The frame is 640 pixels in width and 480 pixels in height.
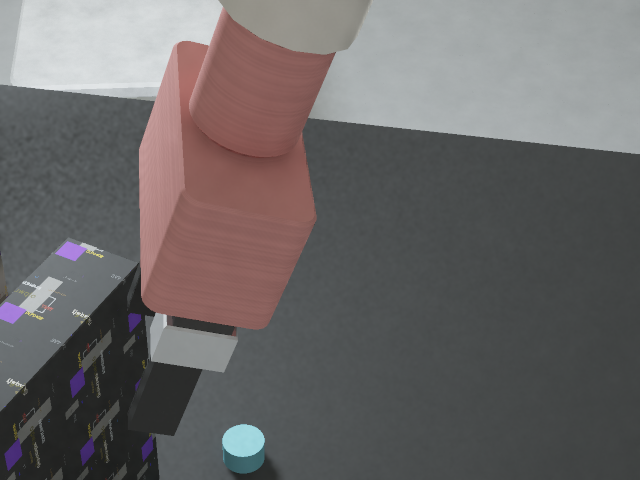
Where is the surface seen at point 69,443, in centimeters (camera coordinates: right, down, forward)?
(-16.1, 13.1, 82.9)

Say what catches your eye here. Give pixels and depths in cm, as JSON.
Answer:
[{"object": "cap", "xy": [243, 448], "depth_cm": 98.3}]

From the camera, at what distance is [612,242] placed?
1.21 meters

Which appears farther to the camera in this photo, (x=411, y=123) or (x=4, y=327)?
(x=411, y=123)

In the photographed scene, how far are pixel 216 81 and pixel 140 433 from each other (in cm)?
50.6

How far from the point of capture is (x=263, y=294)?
0.48m

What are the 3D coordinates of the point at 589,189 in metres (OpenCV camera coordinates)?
(0.265, -0.050, 1.270)

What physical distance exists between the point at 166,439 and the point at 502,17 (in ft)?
8.05

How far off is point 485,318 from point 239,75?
0.70 meters

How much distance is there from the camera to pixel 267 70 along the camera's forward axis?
45.5cm

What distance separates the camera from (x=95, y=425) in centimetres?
85.5

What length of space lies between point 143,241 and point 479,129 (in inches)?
96.53

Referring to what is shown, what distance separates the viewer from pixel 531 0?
335.1 cm

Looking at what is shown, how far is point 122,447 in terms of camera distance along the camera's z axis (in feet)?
2.97

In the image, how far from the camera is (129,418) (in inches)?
21.58

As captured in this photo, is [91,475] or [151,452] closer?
[91,475]

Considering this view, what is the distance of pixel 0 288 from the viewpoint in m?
1.09

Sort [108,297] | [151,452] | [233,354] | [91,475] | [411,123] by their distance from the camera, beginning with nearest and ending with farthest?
[108,297]
[91,475]
[151,452]
[233,354]
[411,123]
